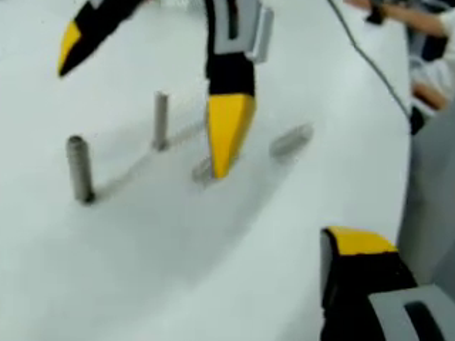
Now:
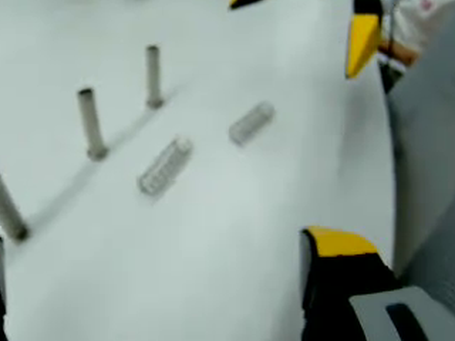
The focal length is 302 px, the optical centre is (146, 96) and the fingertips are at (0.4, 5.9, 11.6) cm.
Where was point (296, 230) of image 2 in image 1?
[318, 230]
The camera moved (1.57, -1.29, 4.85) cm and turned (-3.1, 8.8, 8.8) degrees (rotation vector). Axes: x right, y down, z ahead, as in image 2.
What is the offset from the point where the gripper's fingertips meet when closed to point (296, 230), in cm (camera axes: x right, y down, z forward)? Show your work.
Same point in image 1: (318, 230)
Lens distortion: significant, but it mostly cancels in the depth
Corrected for the turn = (318, 230) rotated by (3.1, -8.8, -8.8) degrees = (274, 180)
Shift in y = 180 - 230 = -50 px
Pixels from centre = 180 - 96 = 84 px
Depth = (focal length * move down - pixels from centre * move ahead) / shift = (302 * (-1.29) - 84 * 4.85) / (-50) = (-389.58 - 407.4) / (-50) = -796.98 / (-50) = 15.9 cm
Right of the camera ≈ 9.4 cm
Down from the camera ≈ 8.4 cm
From the fingertips = (right, down, depth) - fingertips = (9.4, 8.4, 15.9) - (0.4, 5.9, 11.6) = (9.0, 2.5, 4.3) cm
Between the fingers? no
